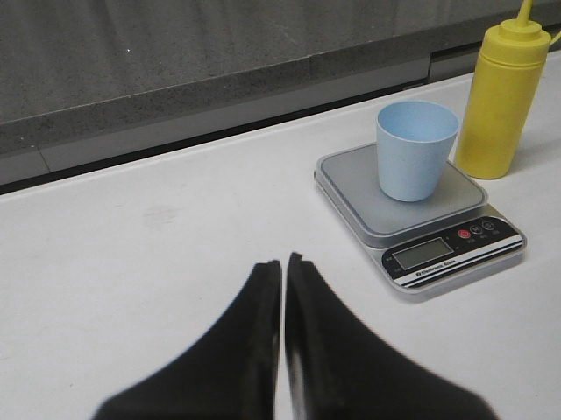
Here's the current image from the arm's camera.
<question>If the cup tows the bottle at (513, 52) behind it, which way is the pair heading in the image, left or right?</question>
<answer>Left.</answer>
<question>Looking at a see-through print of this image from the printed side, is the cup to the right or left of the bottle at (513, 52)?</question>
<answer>Left.</answer>
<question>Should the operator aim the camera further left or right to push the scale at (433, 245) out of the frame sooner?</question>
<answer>Left.</answer>
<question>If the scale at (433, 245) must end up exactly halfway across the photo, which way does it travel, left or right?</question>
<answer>Left.</answer>
